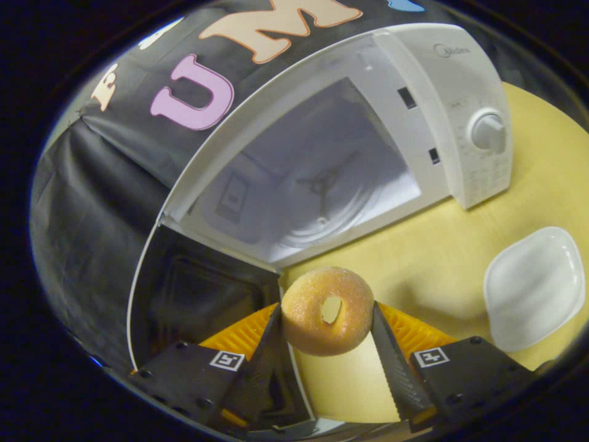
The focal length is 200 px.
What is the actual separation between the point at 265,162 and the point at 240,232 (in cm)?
18.8

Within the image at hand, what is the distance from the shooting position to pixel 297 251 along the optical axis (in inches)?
12.96

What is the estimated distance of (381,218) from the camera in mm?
255

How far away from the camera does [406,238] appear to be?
244 millimetres

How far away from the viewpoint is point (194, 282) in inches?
8.92

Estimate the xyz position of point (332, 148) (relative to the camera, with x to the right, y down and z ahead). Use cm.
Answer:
(7.3, -16.6, 36.5)

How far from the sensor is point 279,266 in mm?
372

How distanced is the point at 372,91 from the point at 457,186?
16.0 cm

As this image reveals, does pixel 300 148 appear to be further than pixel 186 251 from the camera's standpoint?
Yes

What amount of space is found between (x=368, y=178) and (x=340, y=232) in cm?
10.7

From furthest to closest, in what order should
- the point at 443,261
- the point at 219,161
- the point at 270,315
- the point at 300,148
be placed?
the point at 300,148, the point at 443,261, the point at 219,161, the point at 270,315

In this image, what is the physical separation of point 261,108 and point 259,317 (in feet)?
0.562

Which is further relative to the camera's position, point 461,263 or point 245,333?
point 461,263

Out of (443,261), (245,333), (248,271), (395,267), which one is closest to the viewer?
(245,333)

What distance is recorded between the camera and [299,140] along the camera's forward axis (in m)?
0.360

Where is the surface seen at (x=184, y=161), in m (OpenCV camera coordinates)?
(-0.455, -0.272, 0.668)

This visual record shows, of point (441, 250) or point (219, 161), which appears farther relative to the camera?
point (441, 250)

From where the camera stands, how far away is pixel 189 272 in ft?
0.747

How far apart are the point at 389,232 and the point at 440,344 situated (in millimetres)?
229

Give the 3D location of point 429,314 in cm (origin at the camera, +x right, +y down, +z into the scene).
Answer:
(15.8, 12.9, 16.9)

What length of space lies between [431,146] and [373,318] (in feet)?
0.626

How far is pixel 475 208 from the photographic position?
0.585 ft

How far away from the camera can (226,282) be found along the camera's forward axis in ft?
0.885
